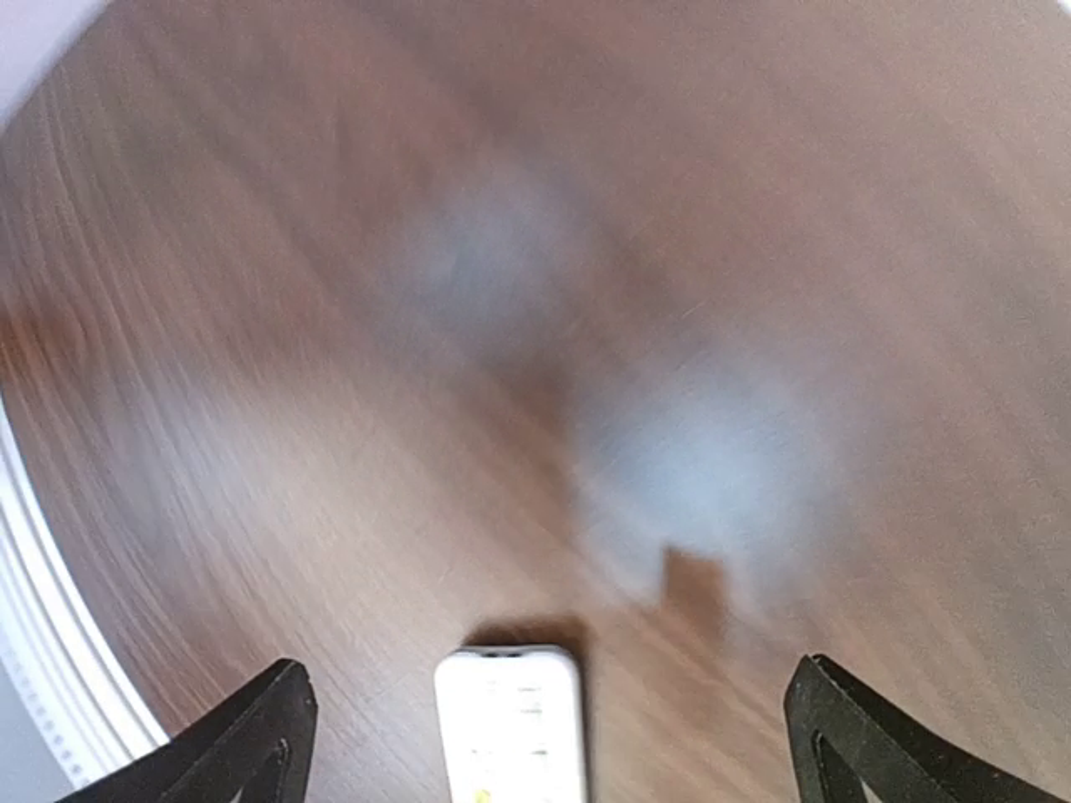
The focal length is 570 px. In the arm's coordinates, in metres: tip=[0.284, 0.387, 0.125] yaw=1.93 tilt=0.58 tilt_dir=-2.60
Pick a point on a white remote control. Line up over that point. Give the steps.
White remote control: pixel (511, 718)
Spot straight below the gripper: (589, 590)
Gap right in the image ≈ -0.027 m
Gap up in the image ≈ -0.044 m
Image right, in the arm's axes = (cos(yaw), sin(yaw)) = (cos(1.93), sin(1.93)) = (-0.352, 0.936)
Image up, in the arm's axes = (-sin(yaw), cos(yaw)) = (-0.936, -0.352)
Move = gap right * image right + gap up * image up = -0.027 * (-0.352, 0.936) + (-0.044) * (-0.936, -0.352) = (0.051, -0.010) m
Target = tip + move = (0.284, 0.387) + (0.051, -0.010) = (0.335, 0.377) m
Distance to move = sqrt(0.051^2 + (-0.010)^2) = 0.052 m
Lined up to begin with (within 0.02 m)? 0.052 >= 0.02, so no
